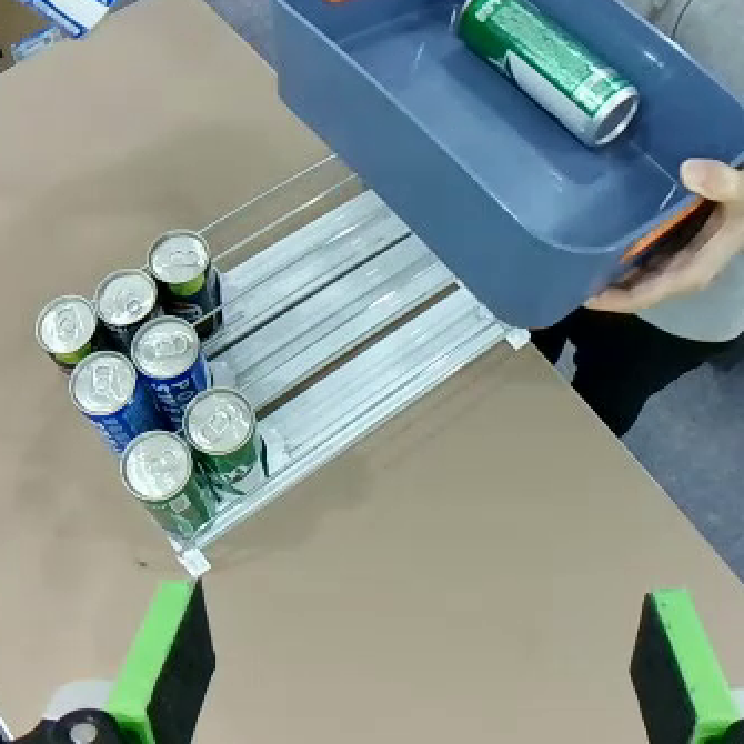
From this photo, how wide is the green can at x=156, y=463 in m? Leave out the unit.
0.046

